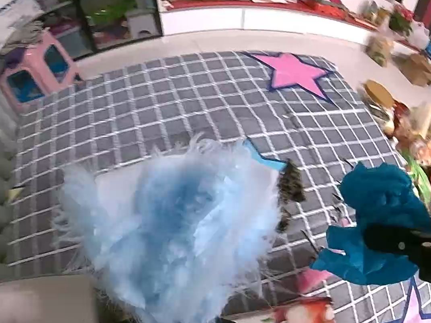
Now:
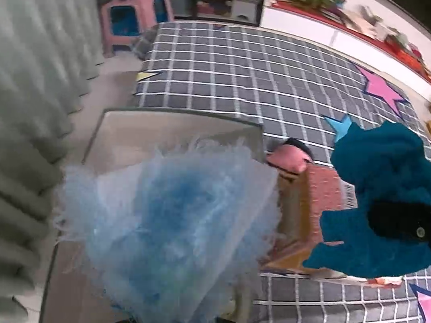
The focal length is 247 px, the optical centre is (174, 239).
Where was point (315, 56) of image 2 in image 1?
[197, 70]
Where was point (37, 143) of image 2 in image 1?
out of view
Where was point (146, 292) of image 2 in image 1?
moved
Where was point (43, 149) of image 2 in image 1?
out of view
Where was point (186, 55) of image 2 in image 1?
[47, 148]
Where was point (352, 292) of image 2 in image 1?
out of view
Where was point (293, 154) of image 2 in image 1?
hidden
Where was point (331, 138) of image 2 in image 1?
hidden
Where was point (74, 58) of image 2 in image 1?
out of view
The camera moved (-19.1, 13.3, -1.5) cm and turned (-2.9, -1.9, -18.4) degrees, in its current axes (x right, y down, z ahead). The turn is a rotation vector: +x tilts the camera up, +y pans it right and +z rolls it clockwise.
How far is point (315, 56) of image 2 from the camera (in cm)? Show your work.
Same point in image 1: (197, 70)
Lens distortion: too large to triangulate
Depth ≈ 43.1 cm
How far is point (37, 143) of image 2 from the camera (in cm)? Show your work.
Same point in image 1: out of view, so can't triangulate
Depth ≈ 81.9 cm
